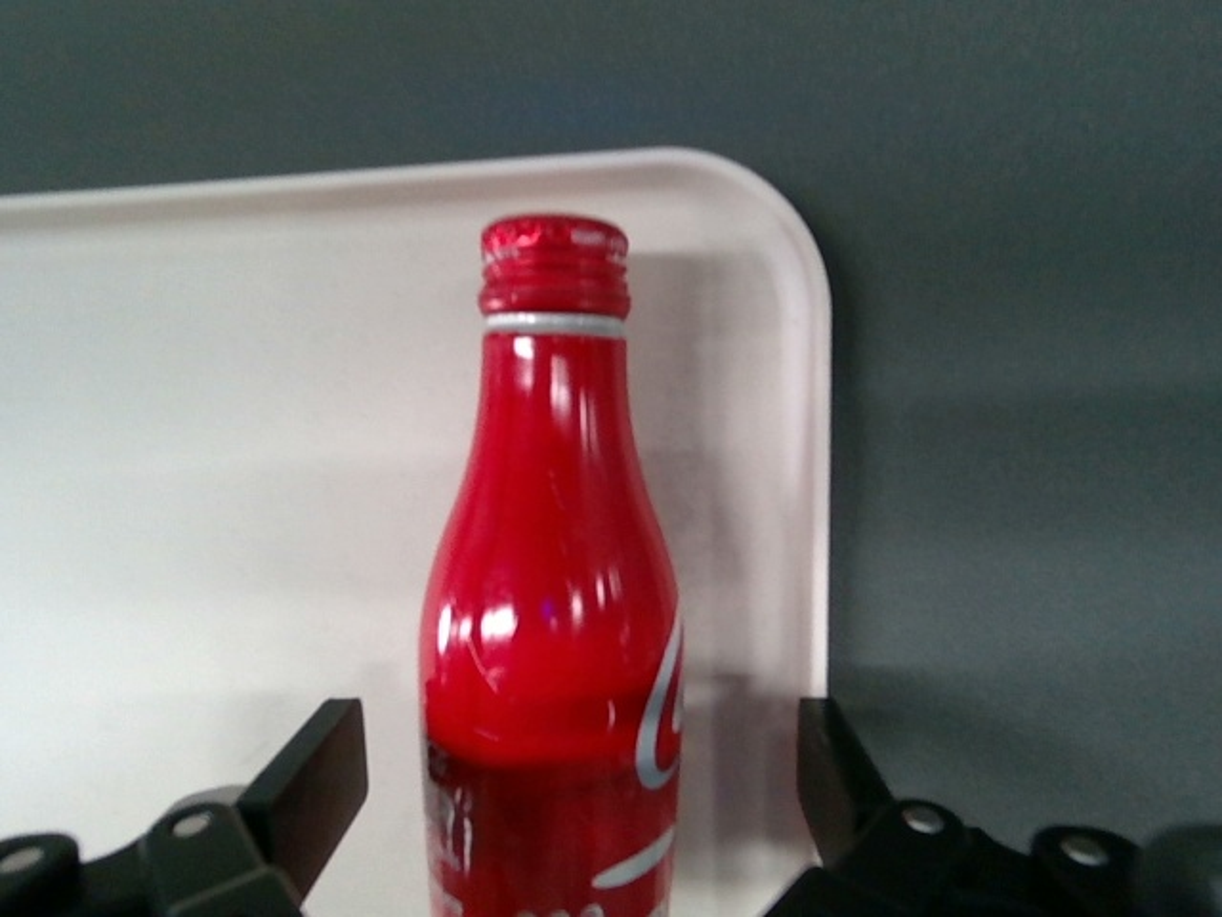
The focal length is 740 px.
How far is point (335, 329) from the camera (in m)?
0.18
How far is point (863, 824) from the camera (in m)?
0.10
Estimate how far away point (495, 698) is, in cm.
12.9
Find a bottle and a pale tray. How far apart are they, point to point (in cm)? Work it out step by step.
Bottle: at (554, 575), depth ~ 13.0 cm
Pale tray: at (231, 381), depth ~ 18.6 cm
Difference across the image ~ 9.6 cm
Depth difference = 18.6 - 13.0 = 5.6 cm
Straight-line distance = sqrt(difference across the image**2 + depth difference**2) = sqrt(9.6**2 + 5.6**2) = 11.1 cm
